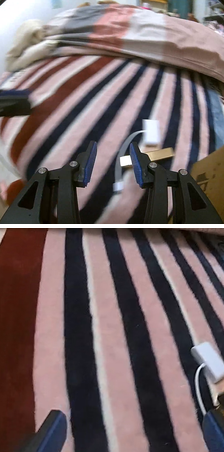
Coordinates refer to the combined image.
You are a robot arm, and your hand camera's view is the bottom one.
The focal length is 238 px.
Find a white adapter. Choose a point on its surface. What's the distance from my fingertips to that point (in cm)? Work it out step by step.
Where the fingertips would meet: pixel (134, 412), depth ~ 13.1 cm
White adapter: pixel (210, 362), depth ~ 29.1 cm
Ahead = object depth - fingertip depth = 29.1 - 13.1 = 16.0 cm
Right of the fingertips ~ 9.5 cm
Down from the fingertips ~ -2.0 cm
Distance = sqrt(ahead**2 + right**2 + down**2) = sqrt(16.0**2 + 9.5**2 + (-2.0)**2) = 18.7 cm
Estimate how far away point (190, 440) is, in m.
0.231
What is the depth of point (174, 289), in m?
0.372
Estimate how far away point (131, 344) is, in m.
0.276
